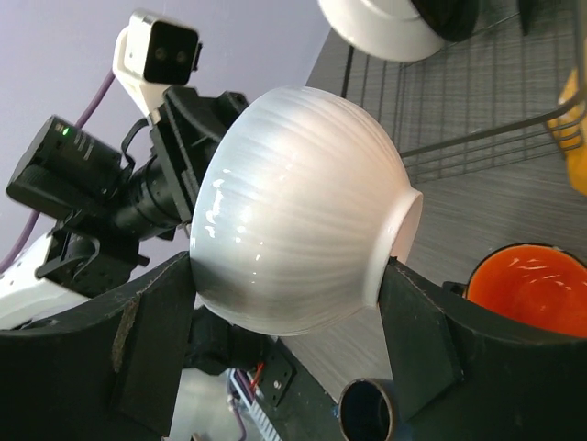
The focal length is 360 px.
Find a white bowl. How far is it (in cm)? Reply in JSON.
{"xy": [306, 206], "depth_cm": 12.0}
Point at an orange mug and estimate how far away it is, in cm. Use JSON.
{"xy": [533, 284], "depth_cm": 32.7}
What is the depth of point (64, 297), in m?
0.33
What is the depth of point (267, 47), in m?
0.77
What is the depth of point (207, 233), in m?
0.12
